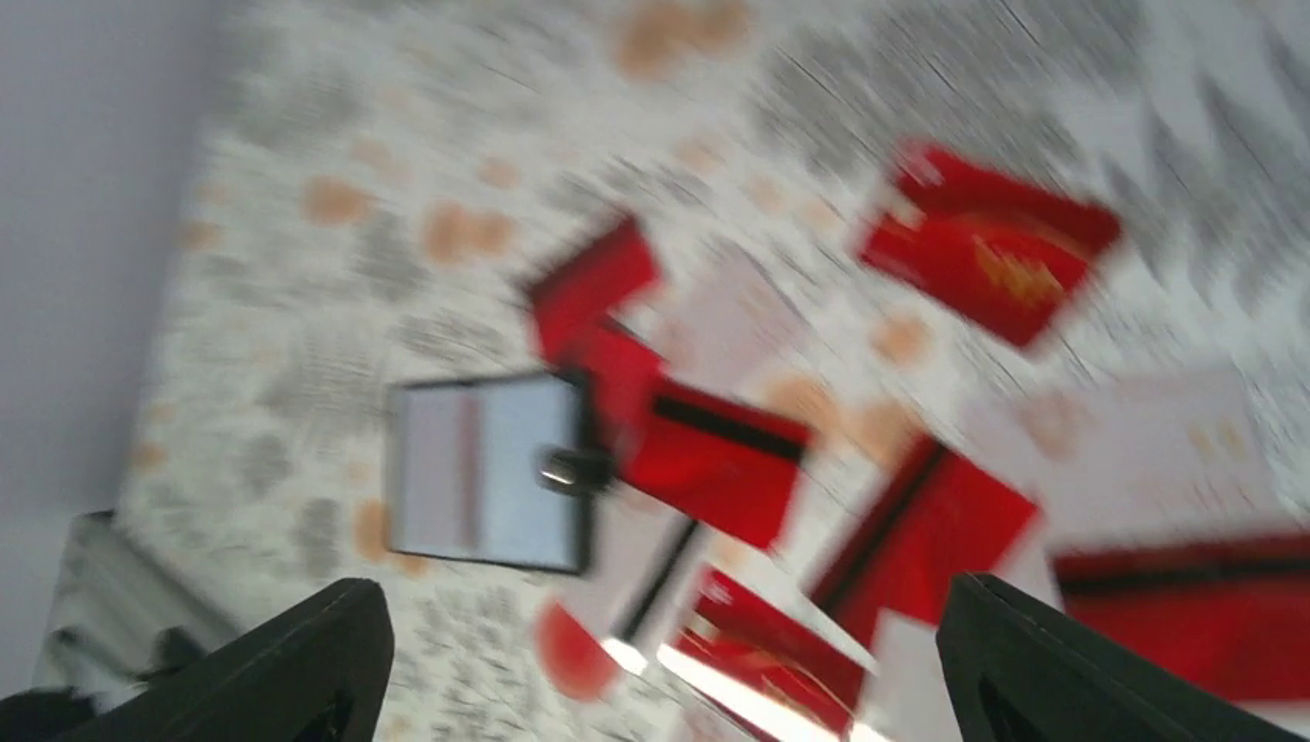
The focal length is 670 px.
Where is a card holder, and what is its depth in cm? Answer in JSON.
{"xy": [479, 432], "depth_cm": 37.3}
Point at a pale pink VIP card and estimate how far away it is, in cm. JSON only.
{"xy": [734, 323], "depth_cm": 30.9}
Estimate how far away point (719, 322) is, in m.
0.313
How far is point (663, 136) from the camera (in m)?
0.343
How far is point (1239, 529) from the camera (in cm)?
21.0
